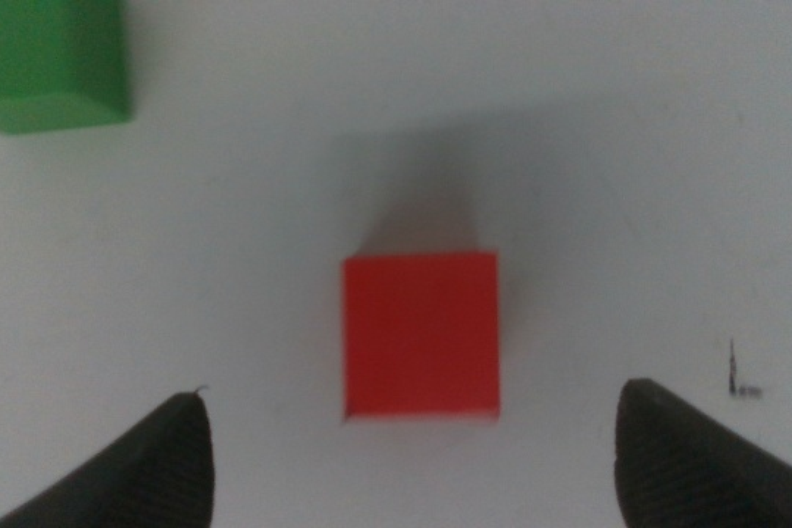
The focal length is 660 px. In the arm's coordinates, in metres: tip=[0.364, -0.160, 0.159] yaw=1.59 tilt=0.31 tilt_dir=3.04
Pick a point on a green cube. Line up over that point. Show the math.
Green cube: pixel (22, 56)
Spot straight below the gripper: (397, 350)
Offset right in the image ~ -0.115 m
Offset up in the image ~ 0.096 m
Image right, in the arm's axes = (cos(yaw), sin(yaw)) = (cos(1.59), sin(1.59)) = (-0.019, 1.000)
Image up, in the arm's axes = (-sin(yaw), cos(yaw)) = (-1.000, -0.019)
Move = offset right * image right + offset up * image up = -0.115 * (-0.019, 1.000) + 0.096 * (-1.000, -0.019) = (-0.094, -0.117) m
Target = tip + move = (0.364, -0.160) + (-0.094, -0.117) = (0.270, -0.277) m
Length of the move = sqrt((-0.094)**2 + (-0.117)**2) = 0.150 m
Already lined up (within 0.02 m)? 0.150 >= 0.02, so no
